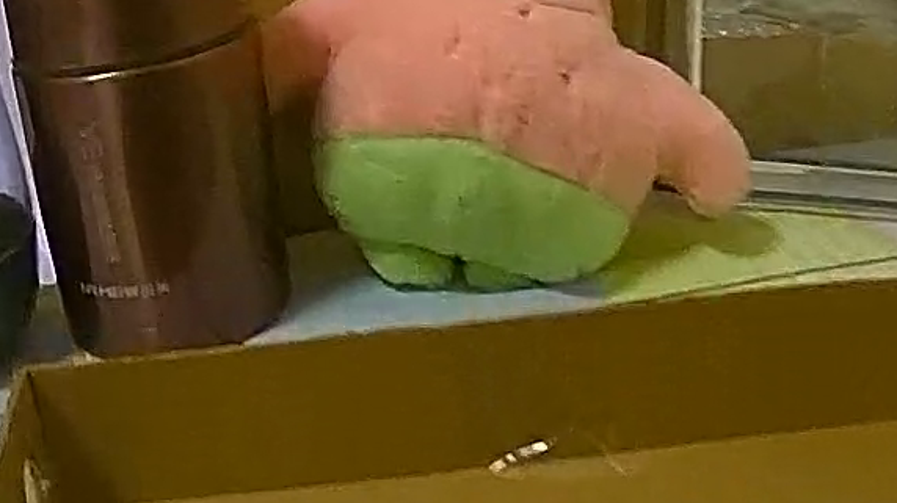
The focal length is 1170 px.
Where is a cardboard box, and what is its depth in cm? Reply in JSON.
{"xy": [745, 463], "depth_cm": 42.6}
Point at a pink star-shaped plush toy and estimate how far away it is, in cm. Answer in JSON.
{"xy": [491, 144], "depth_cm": 49.2}
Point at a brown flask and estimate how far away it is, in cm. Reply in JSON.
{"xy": [135, 44], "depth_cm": 45.2}
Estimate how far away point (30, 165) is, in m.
0.52
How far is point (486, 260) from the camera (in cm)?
53.9
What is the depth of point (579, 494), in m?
0.41
